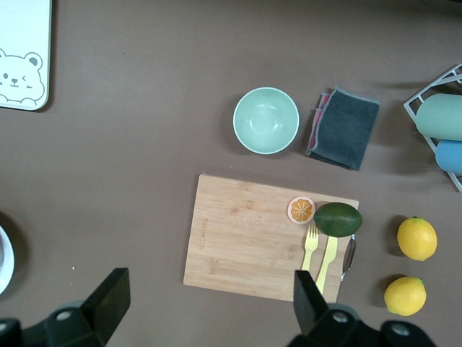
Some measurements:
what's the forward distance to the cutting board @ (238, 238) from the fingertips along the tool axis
401 mm

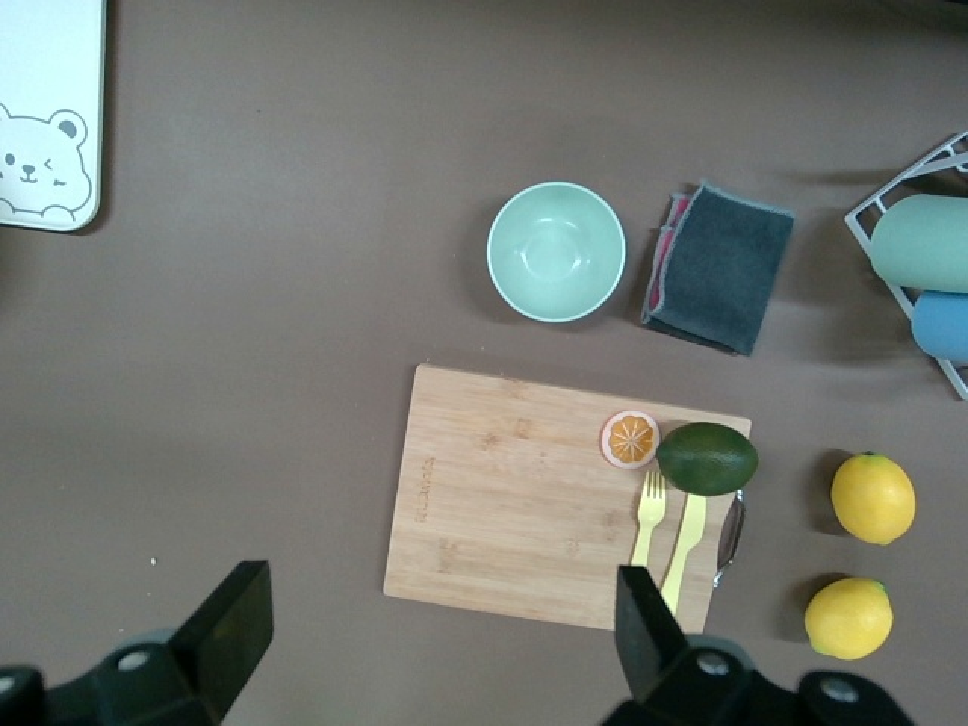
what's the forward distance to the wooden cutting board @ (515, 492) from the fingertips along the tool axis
400 mm

